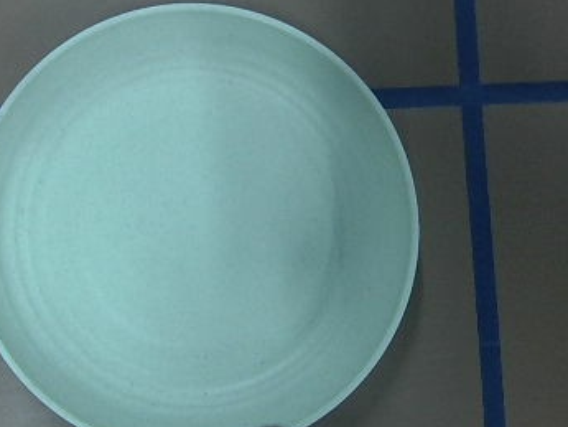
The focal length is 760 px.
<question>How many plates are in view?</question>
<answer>There is one plate.</answer>
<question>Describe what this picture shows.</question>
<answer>A pale green plate sits on a grey surface, with crossing strips of blue tape to its right.</answer>
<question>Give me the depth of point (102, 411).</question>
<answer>0.334 meters</answer>
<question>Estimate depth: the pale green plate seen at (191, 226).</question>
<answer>0.356 meters</answer>
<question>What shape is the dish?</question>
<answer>Round</answer>
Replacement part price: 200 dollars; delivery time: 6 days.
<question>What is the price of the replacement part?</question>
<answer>The replacement part costs 200 dollars.</answer>
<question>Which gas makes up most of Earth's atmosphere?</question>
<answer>Nitrogen</answer>
